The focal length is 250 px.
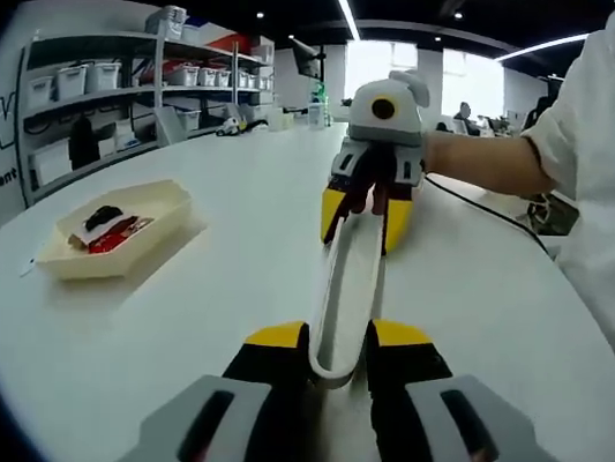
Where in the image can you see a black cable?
[487,209]

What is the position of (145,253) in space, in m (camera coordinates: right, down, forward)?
(-0.141, 0.022, 0.178)

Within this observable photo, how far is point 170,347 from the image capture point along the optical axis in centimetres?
11.3

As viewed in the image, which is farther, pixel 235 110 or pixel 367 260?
pixel 235 110

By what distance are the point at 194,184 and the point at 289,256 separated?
0.280 m

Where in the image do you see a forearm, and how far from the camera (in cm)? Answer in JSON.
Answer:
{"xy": [481, 163], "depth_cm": 25.7}

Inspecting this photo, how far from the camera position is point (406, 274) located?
165 mm

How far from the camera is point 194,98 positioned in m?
2.886

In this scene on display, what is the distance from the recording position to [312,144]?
69.2 cm

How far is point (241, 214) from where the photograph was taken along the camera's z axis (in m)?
0.267

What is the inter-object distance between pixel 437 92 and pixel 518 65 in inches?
98.47

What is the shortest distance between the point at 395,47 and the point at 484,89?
92.95 inches

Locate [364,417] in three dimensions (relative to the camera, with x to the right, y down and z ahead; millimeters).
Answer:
(21, 81, 80)

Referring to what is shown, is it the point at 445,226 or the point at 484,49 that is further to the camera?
the point at 484,49

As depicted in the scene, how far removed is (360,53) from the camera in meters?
4.386

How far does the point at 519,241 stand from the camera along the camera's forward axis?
0.182m

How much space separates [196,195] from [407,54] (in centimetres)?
596.5

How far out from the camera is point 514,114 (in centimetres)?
372.9

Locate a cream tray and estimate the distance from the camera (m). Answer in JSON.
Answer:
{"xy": [147, 244], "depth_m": 0.177}

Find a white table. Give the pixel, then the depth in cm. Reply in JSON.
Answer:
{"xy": [227, 296], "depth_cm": 15.3}

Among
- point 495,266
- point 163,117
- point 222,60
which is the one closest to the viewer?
point 495,266
